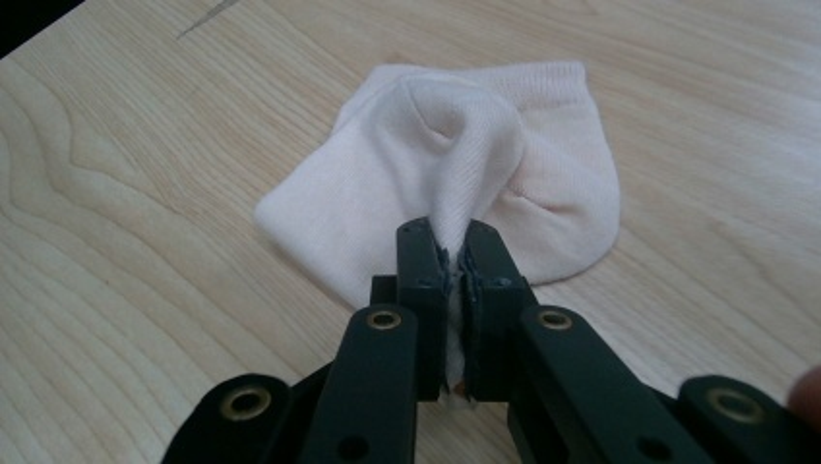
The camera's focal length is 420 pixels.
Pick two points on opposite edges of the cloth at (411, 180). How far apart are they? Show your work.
Actual size ≈ 9.8 cm
Opposite edges: (261, 200), (611, 155)
Apparent size = √((611 - 261)² + (200 - 155)²) = 353 px
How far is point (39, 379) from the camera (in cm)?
12.2
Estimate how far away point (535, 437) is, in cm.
6.7
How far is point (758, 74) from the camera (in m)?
0.13
